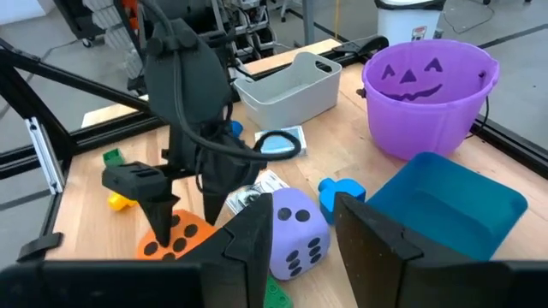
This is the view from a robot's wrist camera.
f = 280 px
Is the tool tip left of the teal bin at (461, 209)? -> Yes.
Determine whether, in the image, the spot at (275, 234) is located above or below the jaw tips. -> Below.
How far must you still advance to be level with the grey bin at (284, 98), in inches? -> 16.0 inches.
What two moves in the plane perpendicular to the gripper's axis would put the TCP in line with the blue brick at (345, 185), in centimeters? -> Right: 9.0 centimeters and down: 12.4 centimeters.
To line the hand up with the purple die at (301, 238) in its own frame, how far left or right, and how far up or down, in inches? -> Right: 0.7 inches and down: 5.2 inches.
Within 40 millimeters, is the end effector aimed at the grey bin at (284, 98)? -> Yes.
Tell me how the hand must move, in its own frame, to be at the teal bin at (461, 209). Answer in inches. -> Right: 9.5 inches, down: 5.7 inches and forward: 9.0 inches.
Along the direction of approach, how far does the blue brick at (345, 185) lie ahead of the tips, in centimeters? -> 26.1 centimeters.
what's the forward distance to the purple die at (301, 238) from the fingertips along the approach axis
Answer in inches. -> 6.0 inches.
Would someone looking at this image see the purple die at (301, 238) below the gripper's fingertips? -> Yes.
